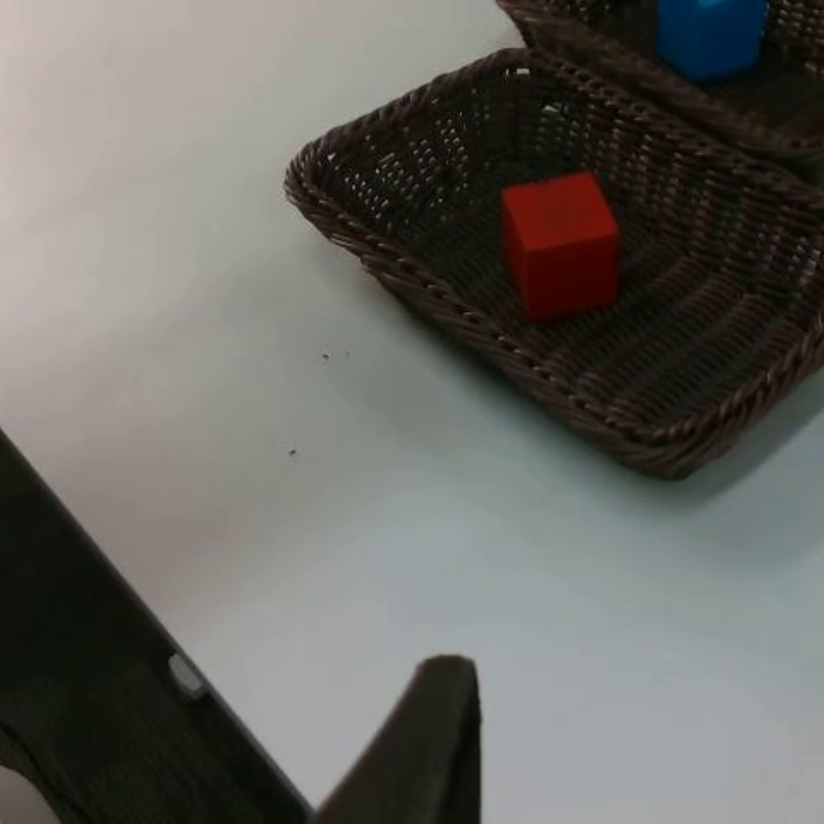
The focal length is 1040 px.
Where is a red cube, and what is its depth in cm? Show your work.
Location: (560, 246)
Edge pixels: (549, 178), (577, 313)
Size in the image = sqrt((577 - 549)^2 + (313 - 178)^2) = 138 px
True size ≈ 7.0 cm
Distance = focal length * true size / size in the image = 1040 * 7.0 / 138 = 52.8 cm
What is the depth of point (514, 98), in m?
0.629
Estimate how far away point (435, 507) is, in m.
0.484
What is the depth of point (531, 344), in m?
0.537
